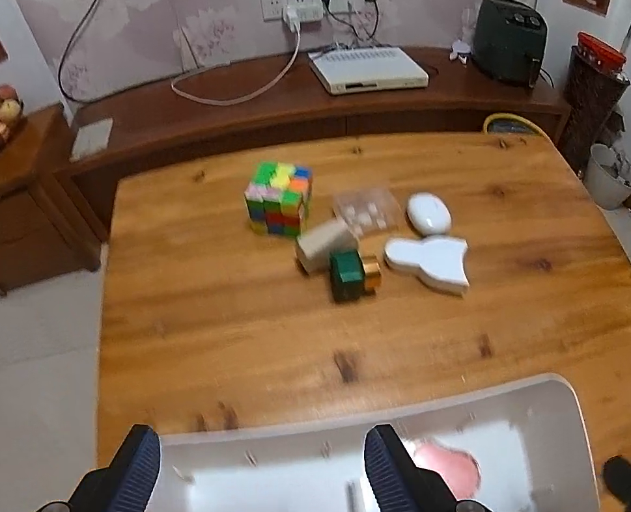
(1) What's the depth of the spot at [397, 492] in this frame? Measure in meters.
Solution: 0.084 meters.
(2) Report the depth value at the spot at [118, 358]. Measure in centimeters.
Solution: 33.8 centimeters.
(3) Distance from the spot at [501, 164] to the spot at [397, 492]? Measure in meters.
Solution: 0.521 meters.
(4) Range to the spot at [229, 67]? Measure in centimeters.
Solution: 125.9 centimeters.
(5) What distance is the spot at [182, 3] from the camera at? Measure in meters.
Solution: 1.055 meters.
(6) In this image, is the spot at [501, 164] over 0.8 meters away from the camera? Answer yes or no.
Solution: No.
